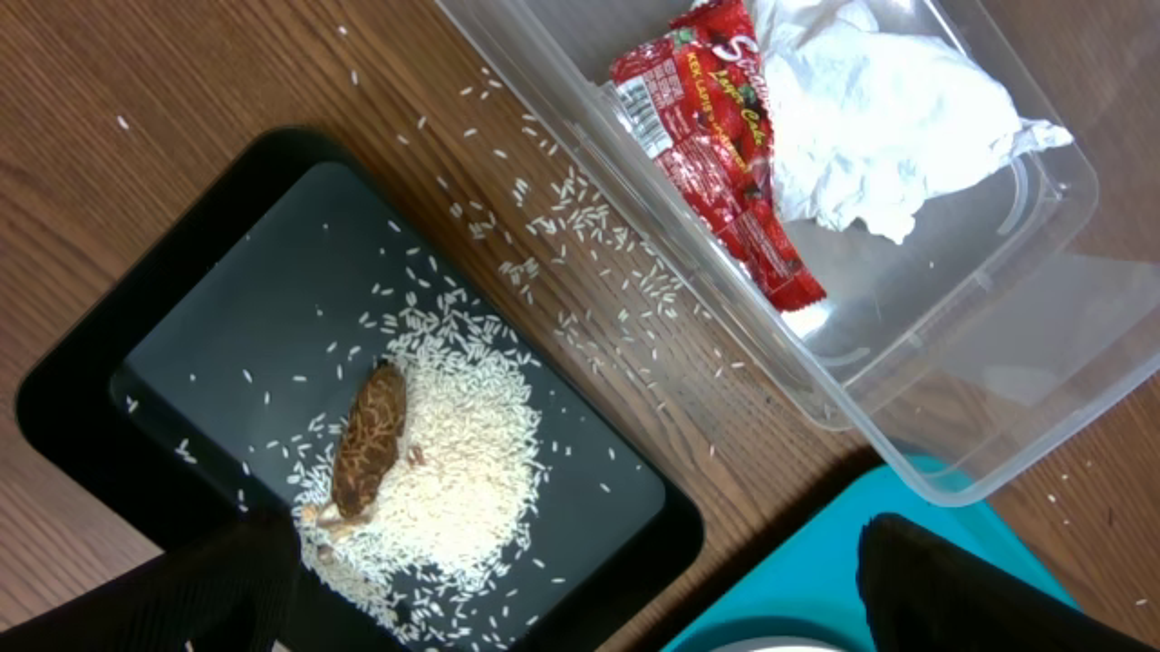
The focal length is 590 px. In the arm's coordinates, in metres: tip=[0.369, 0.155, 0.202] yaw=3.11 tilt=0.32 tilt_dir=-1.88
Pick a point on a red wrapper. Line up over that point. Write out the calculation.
Red wrapper: at (691, 82)
Where the gripper would land: (543, 334)
Offset right in the image ≈ 0.059 m
Offset up in the image ≈ 0.113 m
Image right, in the arm's axes = (cos(yaw), sin(yaw)) = (cos(3.11), sin(3.11)) = (-1.000, 0.032)
Image up, in the arm's axes = (-sin(yaw), cos(yaw)) = (-0.032, -1.000)
Move = offset right × image right + offset up × image up = 0.059 × (-1.000, 0.032) + 0.113 × (-0.032, -1.000) = (-0.063, -0.111) m
New position = tip + move = (0.369, 0.155) + (-0.063, -0.111) = (0.306, 0.044) m
Distance to move = √((-0.063)² + (-0.111)²) = 0.128 m
Lined up to begin with (within 0.02 m)? 0.128 ≥ 0.02, so no
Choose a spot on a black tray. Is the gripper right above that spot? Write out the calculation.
Black tray: at (200, 317)
Where the gripper would land: (543, 334)
Offset right in the image ≈ -0.165 m
Offset up in the image ≈ 0.008 m
Image right, in the arm's axes = (cos(yaw), sin(yaw)) = (cos(3.11), sin(3.11)) = (-1.000, 0.032)
Image up, in the arm's axes = (-sin(yaw), cos(yaw)) = (-0.032, -1.000)
Move = offset right × image right + offset up × image up = -0.165 × (-1.000, 0.032) + 0.008 × (-0.032, -1.000) = (0.165, -0.013) m
New position = tip + move = (0.369, 0.155) + (0.165, -0.013) = (0.534, 0.142) m
Distance to move = √(0.165² + (-0.013)²) = 0.166 m
Lined up (within 0.02 m)? 0.166 ≥ 0.02, so no
